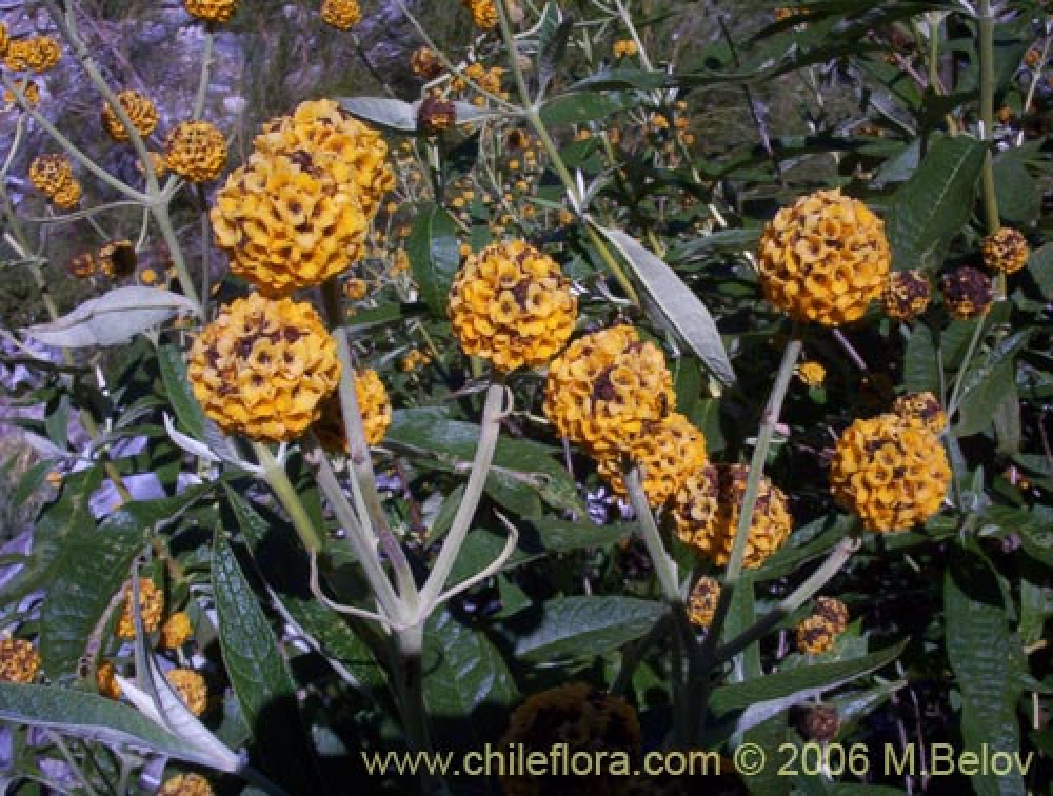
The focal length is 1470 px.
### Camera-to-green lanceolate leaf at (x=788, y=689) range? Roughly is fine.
9 inches

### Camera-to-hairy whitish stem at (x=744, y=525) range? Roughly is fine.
9 inches

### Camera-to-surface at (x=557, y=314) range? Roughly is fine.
9 inches

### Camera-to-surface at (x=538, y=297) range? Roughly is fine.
9 inches

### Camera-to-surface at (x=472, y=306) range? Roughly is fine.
9 inches

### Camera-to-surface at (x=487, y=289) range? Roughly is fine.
9 inches

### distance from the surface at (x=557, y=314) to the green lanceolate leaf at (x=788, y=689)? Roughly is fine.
3 inches

